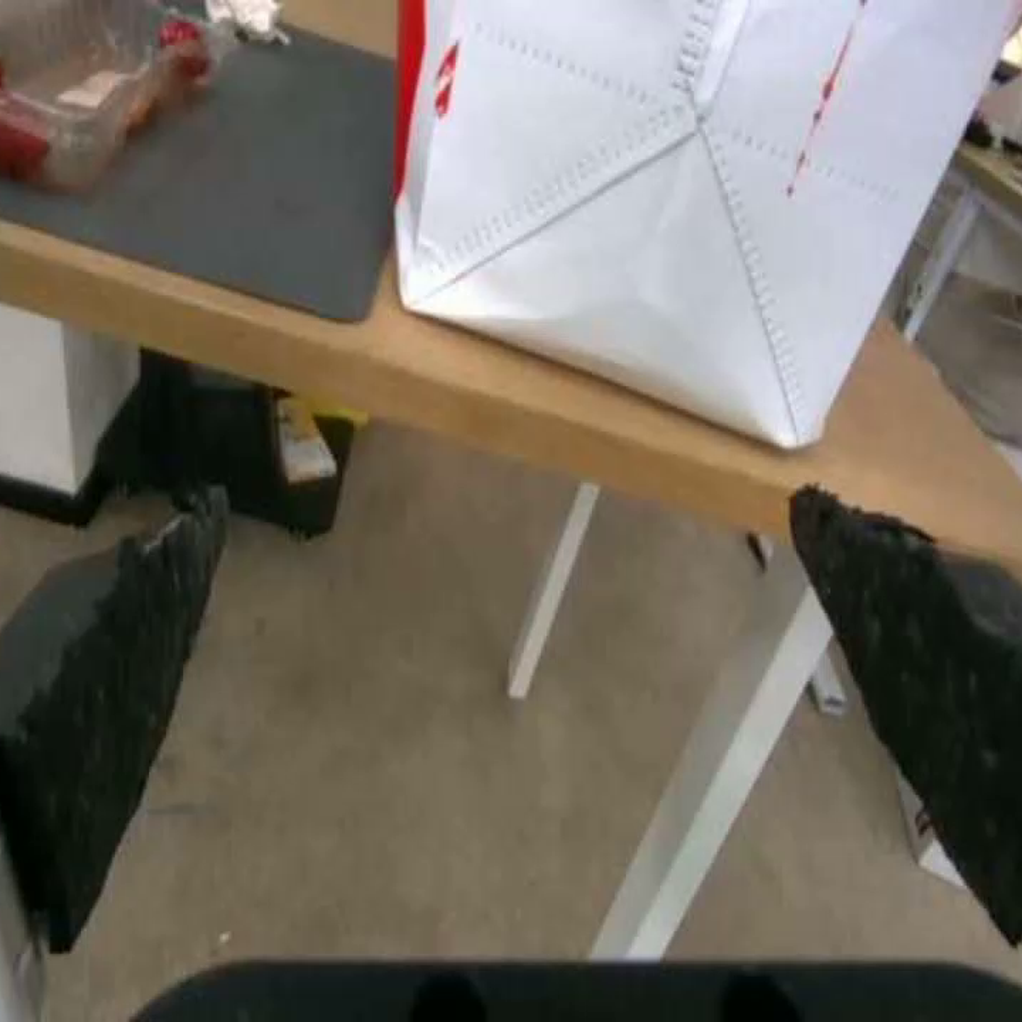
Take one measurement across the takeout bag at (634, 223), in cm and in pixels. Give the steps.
Actual size ~ 21.9 cm
Opposite edges: (396, 223), (917, 223)
Size in the image = 917 - 396 = 521 px
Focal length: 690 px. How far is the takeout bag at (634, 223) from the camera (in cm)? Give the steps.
Distance = focal length * actual size / size in the image = 690 * 21.9 / 521 = 29.0 cm
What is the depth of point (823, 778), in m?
1.384
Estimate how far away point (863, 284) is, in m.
0.284
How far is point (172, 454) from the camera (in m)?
1.383
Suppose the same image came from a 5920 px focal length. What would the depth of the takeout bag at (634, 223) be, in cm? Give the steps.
Distance = focal length * actual size / size in the image = 5920 * 21.9 / 521 = 248.8 cm
